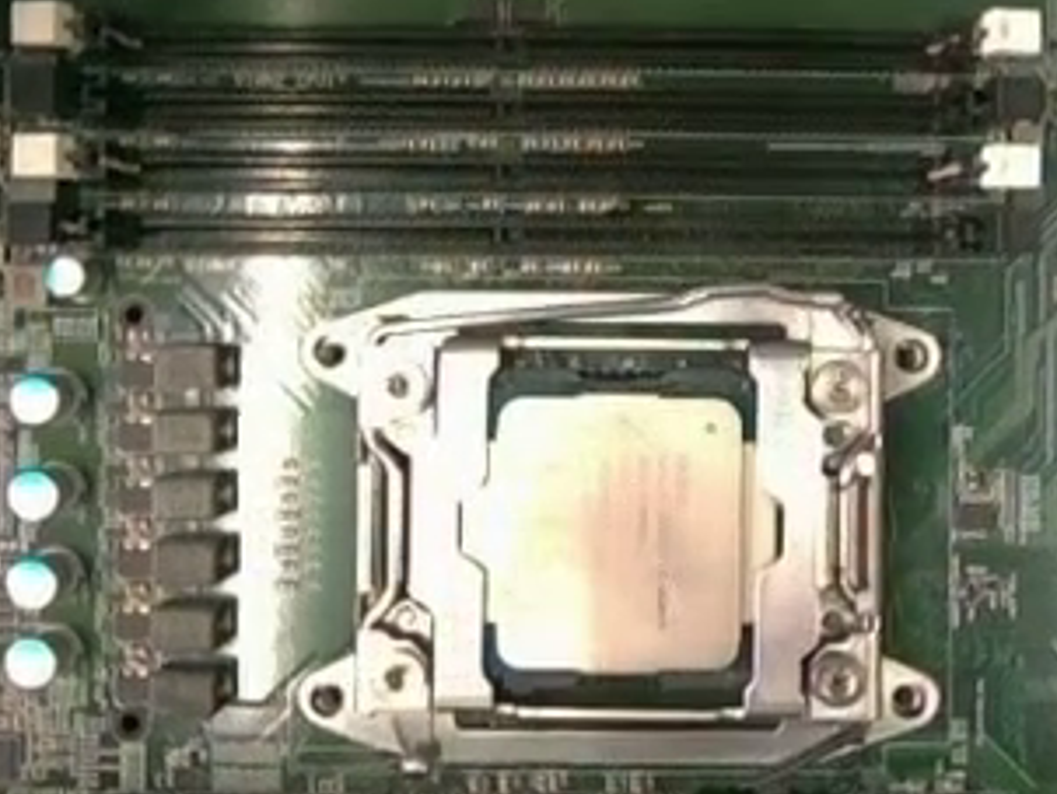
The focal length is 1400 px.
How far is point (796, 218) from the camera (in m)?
0.225
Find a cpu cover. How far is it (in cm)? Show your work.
Location: (831, 515)
Endpoints: (362, 526), (880, 526)
Span in pixels = 880 - 362 = 518 px
Physical span ≈ 8.2 cm
Depth = focal length * physical span / span in pixels = 1400 * 8.2 / 518 = 22.2 cm
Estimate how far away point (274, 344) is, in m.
0.224
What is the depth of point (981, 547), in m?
0.226
